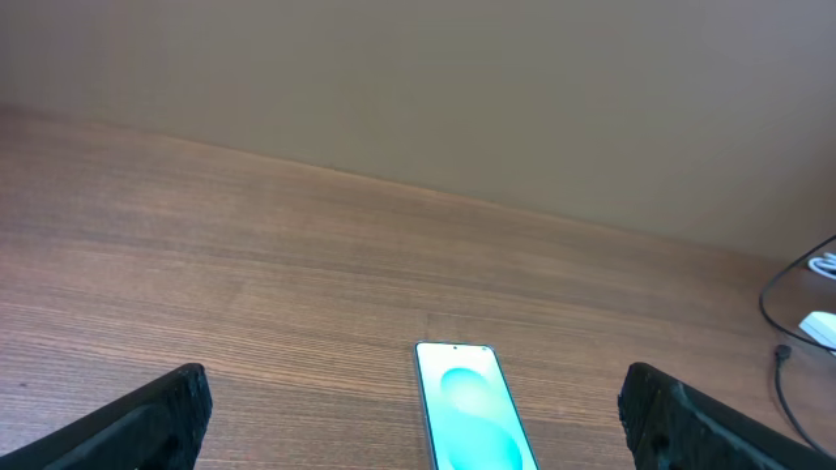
Please give the horizontal and the vertical move that line up the jaws with the phone.
A: left 4 centimeters; down 17 centimeters
B: right 4 centimeters; up 17 centimeters
C: left 4 centimeters; up 17 centimeters
D: right 4 centimeters; down 17 centimeters
D

What's the remaining forward stroke to the phone?
A: 7 centimeters
B: 12 centimeters
B

